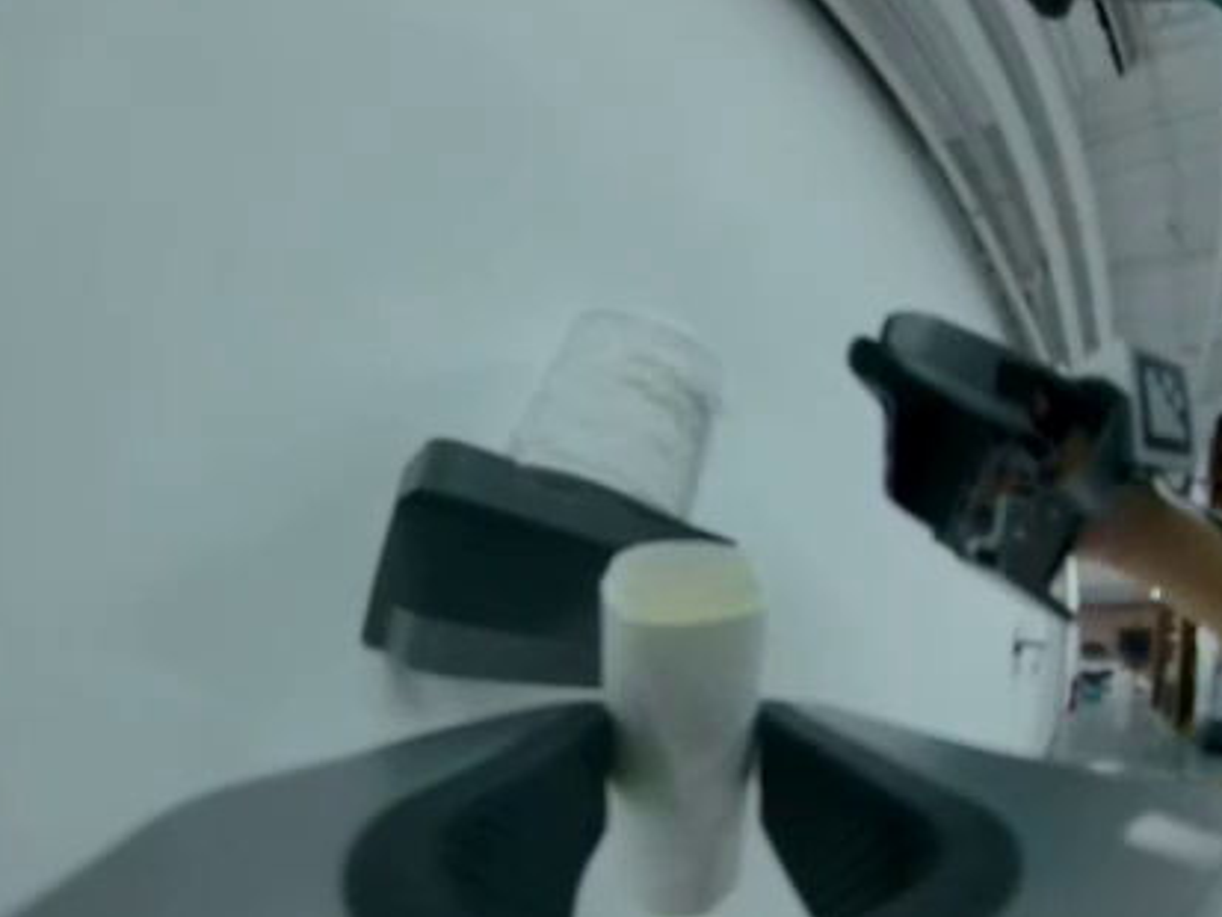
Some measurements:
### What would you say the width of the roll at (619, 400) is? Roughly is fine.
Approx. 9 cm

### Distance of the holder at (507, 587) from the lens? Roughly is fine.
Approx. 25 cm

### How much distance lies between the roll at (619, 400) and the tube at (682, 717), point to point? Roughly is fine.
Approx. 15 cm

